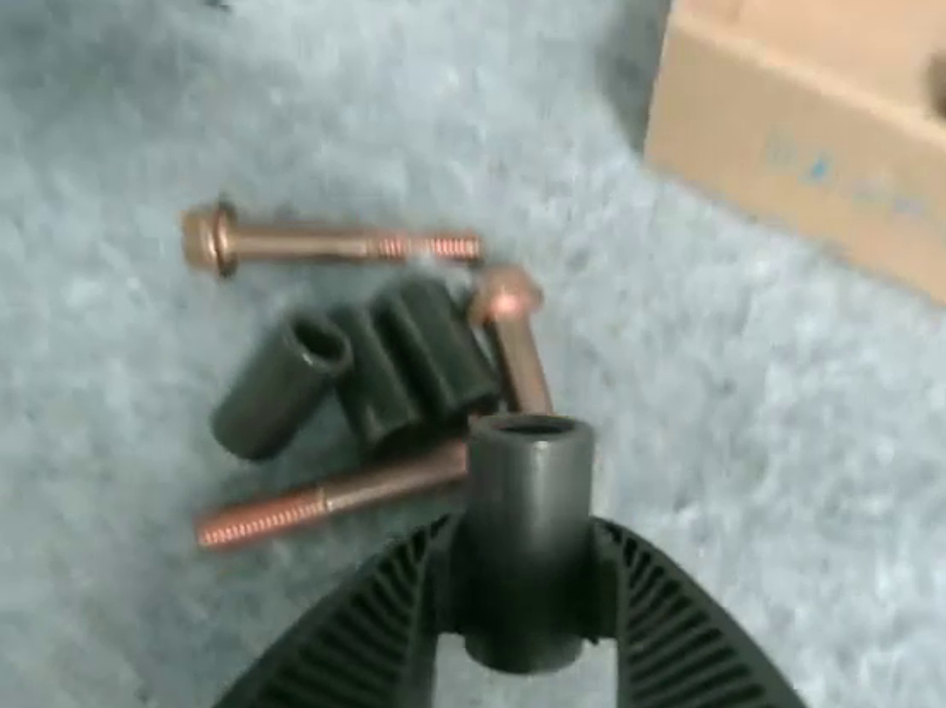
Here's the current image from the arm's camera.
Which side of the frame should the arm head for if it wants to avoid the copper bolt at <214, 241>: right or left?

right

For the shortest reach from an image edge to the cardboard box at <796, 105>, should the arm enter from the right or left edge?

right

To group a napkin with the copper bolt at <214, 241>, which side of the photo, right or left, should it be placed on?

left

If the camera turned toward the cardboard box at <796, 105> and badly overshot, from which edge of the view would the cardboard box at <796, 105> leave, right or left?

left

